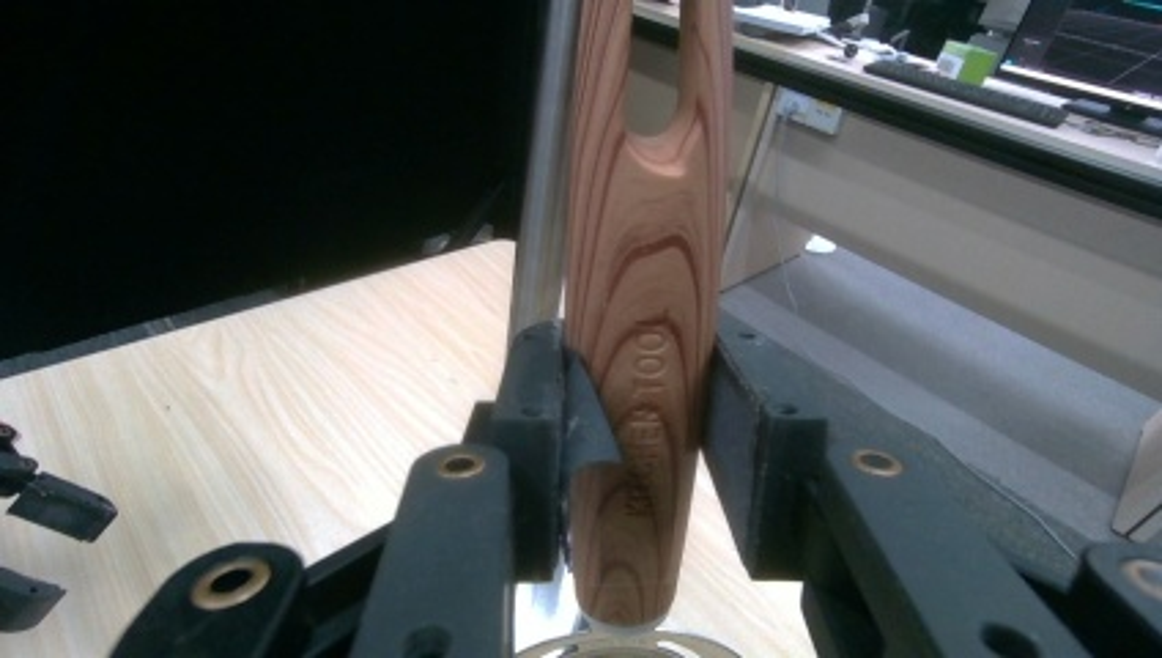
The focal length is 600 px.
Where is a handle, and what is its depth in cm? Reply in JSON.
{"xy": [648, 182], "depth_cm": 8.3}
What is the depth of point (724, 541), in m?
0.422
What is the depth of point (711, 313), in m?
0.091
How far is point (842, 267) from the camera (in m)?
2.229
